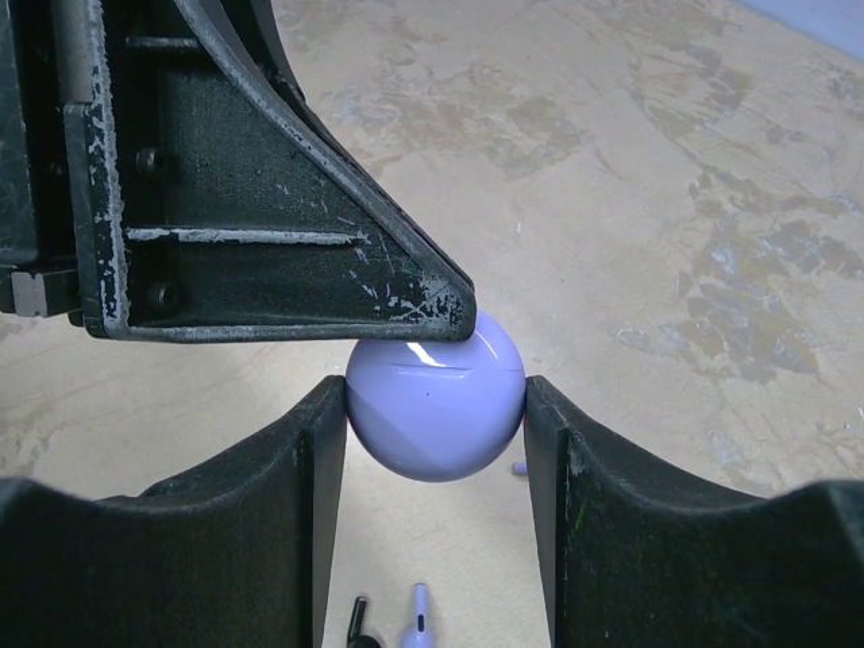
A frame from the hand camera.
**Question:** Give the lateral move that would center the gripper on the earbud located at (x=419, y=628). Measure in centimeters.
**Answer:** 0.9 cm to the left.

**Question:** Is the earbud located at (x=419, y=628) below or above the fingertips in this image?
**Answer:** Below.

